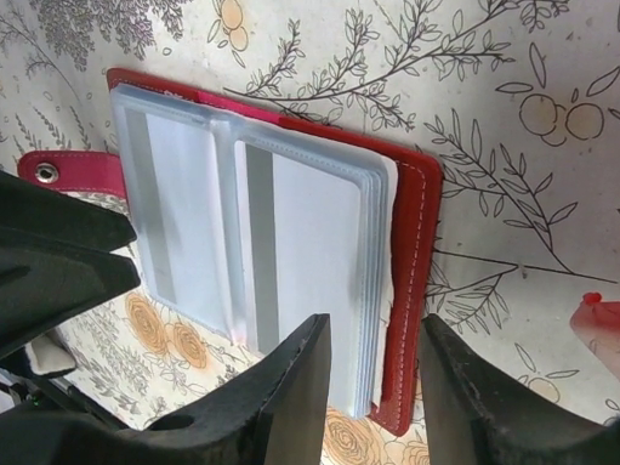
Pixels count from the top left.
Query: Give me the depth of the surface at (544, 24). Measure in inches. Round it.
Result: 4 in
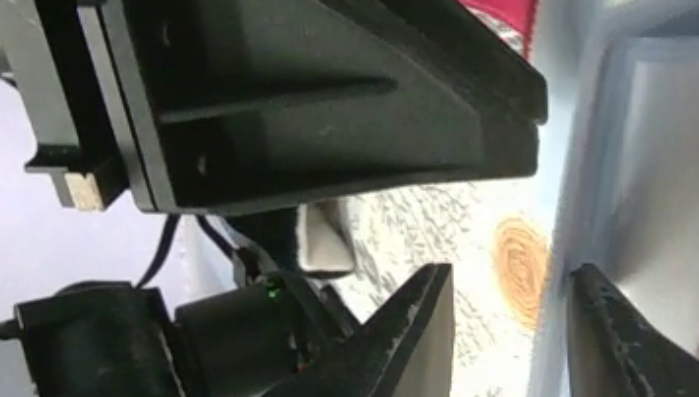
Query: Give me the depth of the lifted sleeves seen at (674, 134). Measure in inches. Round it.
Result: 6 in
